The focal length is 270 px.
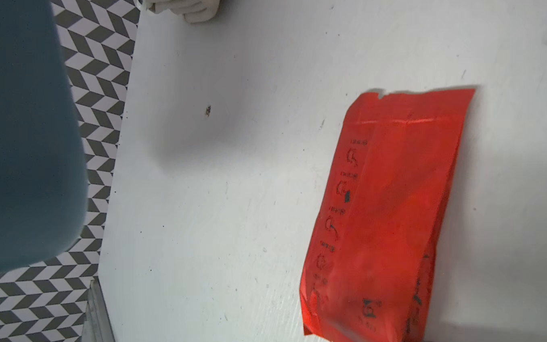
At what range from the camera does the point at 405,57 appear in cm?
11.0

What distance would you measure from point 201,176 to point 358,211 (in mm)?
169

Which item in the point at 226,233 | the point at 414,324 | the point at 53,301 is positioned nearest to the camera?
the point at 414,324

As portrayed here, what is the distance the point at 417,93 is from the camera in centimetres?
10.2

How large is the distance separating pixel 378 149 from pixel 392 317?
0.056 m

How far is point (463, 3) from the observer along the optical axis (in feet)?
0.310

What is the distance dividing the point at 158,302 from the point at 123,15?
46.4 centimetres

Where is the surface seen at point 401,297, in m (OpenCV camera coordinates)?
(0.041, 0.038, 0.079)

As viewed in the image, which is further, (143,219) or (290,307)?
(143,219)

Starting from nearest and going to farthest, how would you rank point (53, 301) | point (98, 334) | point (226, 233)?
point (226, 233)
point (98, 334)
point (53, 301)

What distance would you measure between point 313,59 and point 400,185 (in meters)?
0.090

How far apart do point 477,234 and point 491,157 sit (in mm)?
24

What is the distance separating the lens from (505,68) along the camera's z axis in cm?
8.0

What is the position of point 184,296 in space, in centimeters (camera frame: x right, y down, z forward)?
(-7.4, 10.1, 23.7)

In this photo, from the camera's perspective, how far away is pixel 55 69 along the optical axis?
10.6 centimetres

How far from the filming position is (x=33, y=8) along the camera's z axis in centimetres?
10.2

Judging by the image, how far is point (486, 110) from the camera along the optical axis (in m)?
0.082

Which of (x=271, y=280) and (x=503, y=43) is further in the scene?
(x=271, y=280)

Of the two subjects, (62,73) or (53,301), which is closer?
(62,73)

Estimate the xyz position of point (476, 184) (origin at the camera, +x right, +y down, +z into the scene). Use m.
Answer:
(0.067, 0.004, 0.080)

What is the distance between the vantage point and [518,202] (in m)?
0.071

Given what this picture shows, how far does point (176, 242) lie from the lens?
266mm

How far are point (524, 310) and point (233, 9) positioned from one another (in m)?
0.256
